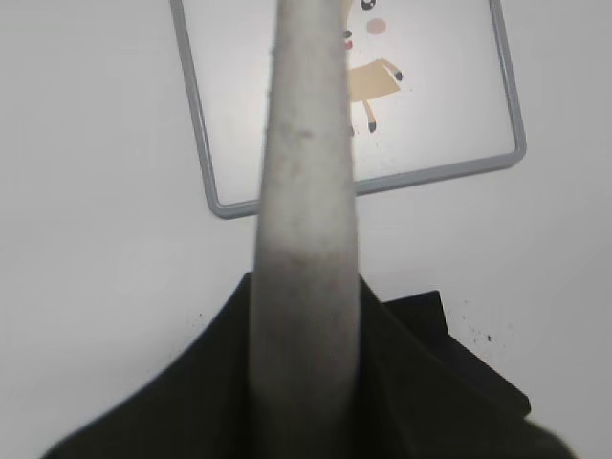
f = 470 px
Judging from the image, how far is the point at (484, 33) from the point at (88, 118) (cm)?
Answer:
That's roughly 27.9 centimeters.
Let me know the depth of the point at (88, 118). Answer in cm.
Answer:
Maybe 32.7 centimeters.
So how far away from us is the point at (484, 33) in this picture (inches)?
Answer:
Its depth is about 12.8 inches.
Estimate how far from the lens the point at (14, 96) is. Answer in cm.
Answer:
It's roughly 32.7 centimeters from the lens.
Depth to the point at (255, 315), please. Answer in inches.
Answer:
I'd say 3.2 inches.
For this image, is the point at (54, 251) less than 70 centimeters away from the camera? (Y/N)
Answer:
Y
